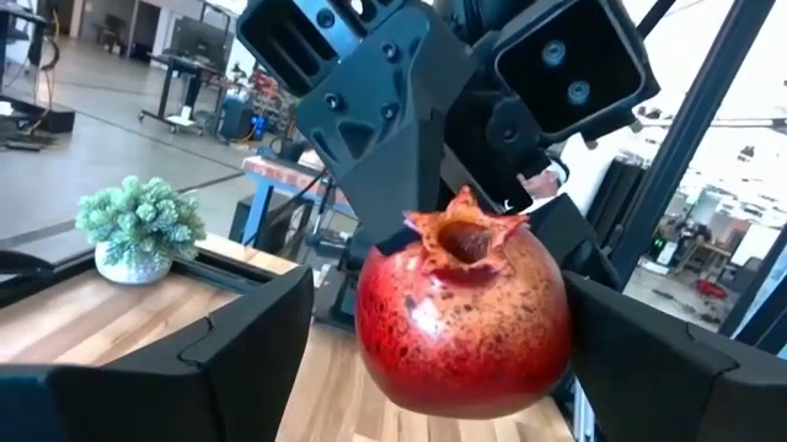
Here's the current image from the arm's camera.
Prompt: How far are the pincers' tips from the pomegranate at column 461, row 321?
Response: approx 1.5 inches

